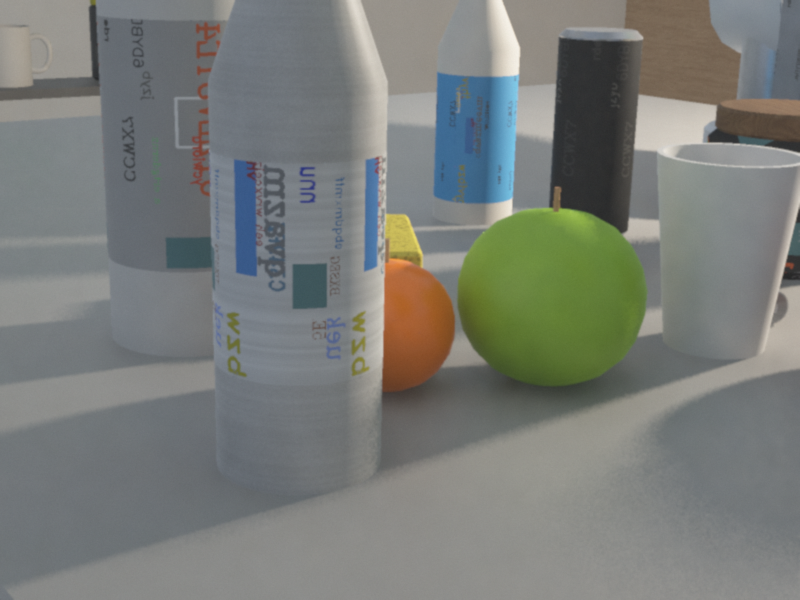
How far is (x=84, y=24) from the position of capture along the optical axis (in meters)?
3.418

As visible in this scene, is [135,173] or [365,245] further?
[135,173]

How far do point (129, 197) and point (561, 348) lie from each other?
0.202 m

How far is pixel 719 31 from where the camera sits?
1073mm

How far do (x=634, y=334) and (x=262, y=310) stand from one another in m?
0.180

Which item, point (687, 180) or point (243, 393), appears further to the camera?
point (687, 180)

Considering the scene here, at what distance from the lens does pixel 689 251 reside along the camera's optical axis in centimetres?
54.8

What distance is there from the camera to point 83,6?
134.02 inches

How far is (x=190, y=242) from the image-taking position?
53.1 centimetres

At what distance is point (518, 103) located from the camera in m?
1.474

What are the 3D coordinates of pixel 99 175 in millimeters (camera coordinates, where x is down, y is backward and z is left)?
(-100, -963, 242)

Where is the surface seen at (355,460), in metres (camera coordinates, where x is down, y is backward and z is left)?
(0.056, -0.418, 0.016)

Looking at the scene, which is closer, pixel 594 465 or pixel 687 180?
pixel 594 465

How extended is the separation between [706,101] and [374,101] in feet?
13.648

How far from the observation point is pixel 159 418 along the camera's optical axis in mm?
475

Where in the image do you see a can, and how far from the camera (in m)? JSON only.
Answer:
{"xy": [596, 121], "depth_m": 0.753}

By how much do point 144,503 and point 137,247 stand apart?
165mm

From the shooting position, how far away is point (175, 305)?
53.9 cm
